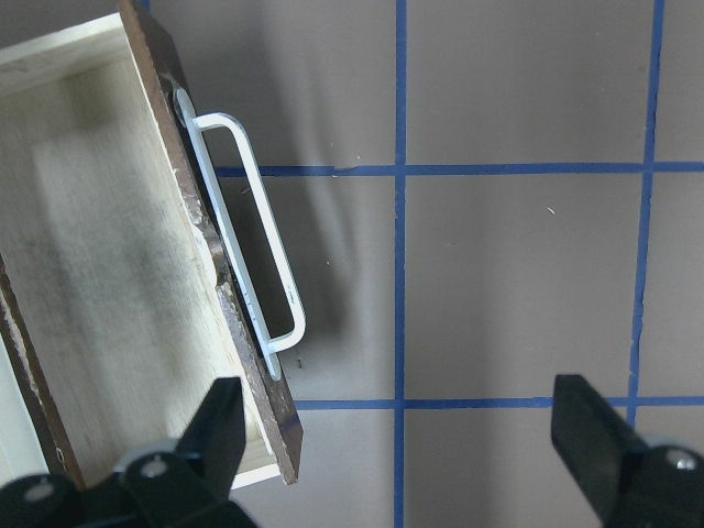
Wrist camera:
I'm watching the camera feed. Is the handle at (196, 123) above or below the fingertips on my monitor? Above.
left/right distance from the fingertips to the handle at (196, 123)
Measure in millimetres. 123 to the left
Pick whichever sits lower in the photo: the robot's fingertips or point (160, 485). Point (160, 485).
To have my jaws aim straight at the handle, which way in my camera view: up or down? up
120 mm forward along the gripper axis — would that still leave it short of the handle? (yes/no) Yes.
